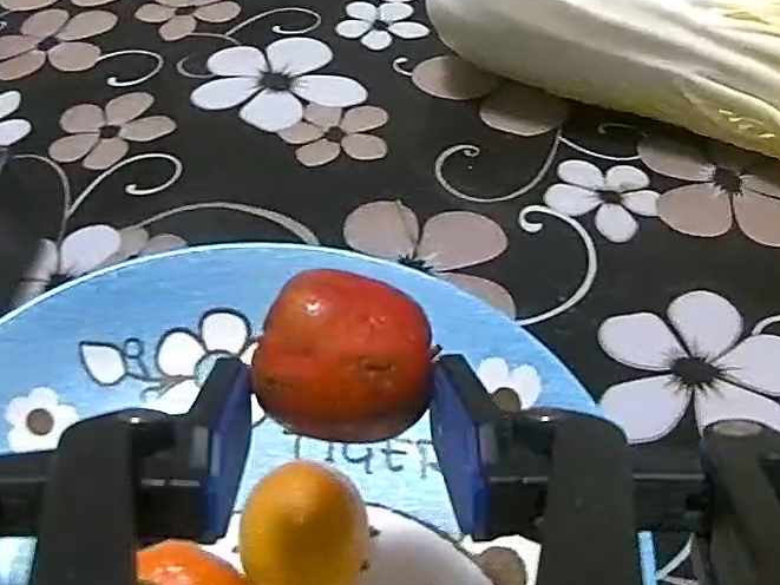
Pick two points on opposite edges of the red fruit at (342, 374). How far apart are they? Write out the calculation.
True span ≈ 2.7 cm
Edges: (324, 439), (369, 279)
Span in pixels = √((369 − 324)² + (439 − 279)²) = 166 px
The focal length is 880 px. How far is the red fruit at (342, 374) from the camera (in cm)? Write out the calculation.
Distance from the camera = focal length × true span ÷ span in pixels = 880 × 2.7 ÷ 166 = 14.3 cm
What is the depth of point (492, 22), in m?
0.339
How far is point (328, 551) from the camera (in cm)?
19.0
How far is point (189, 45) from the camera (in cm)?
42.4
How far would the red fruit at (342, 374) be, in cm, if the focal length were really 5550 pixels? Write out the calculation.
Distance from the camera = focal length × true span ÷ span in pixels = 5550 × 2.7 ÷ 166 = 90.3 cm
